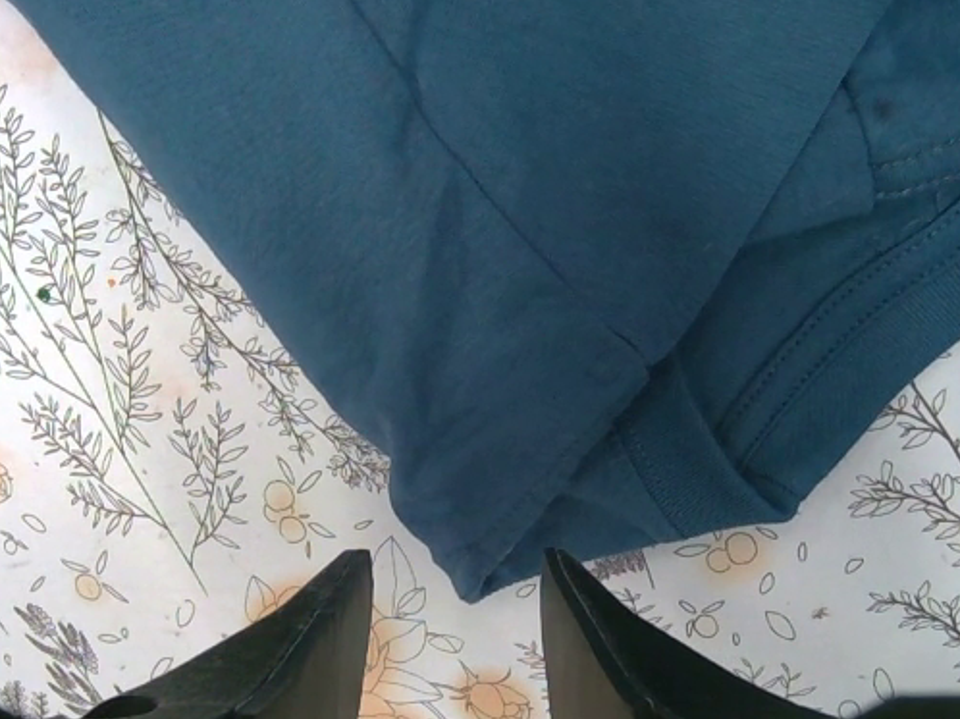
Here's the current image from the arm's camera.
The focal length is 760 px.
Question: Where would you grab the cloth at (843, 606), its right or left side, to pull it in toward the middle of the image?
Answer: Left.

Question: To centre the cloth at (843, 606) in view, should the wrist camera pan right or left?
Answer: Right.

